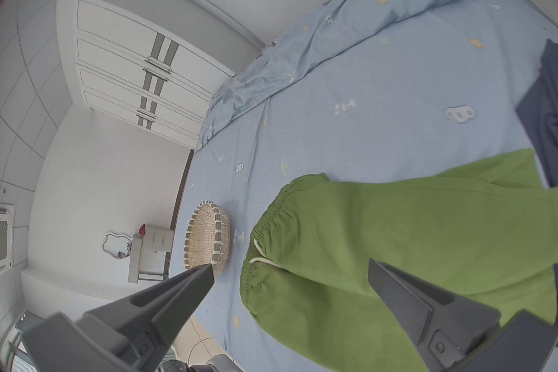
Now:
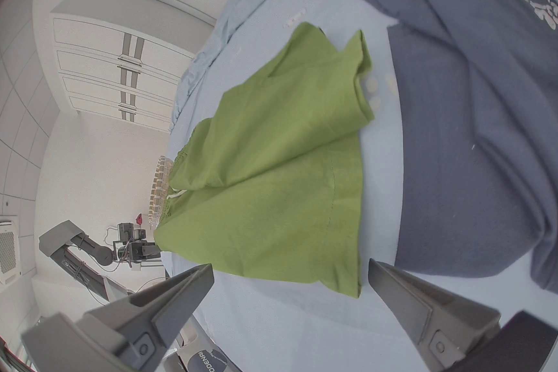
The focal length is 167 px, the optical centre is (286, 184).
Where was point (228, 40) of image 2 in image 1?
[306, 73]
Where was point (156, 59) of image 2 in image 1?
[188, 69]
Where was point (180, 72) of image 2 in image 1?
[212, 87]
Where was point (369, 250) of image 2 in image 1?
out of view
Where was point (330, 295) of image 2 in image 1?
out of view
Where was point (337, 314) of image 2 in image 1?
out of view
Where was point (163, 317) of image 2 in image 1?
on the gripper
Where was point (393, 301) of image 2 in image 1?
on the gripper
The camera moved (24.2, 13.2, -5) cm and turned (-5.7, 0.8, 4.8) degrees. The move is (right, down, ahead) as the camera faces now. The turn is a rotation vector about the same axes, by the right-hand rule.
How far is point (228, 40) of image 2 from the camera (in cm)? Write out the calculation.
In image 1: (306, 73)
Lens distortion: too large to triangulate
Depth by eye ~ 49.0 cm
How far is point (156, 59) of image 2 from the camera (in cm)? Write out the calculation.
In image 1: (188, 69)
Lens distortion: too large to triangulate
Depth by eye ~ 95.6 cm
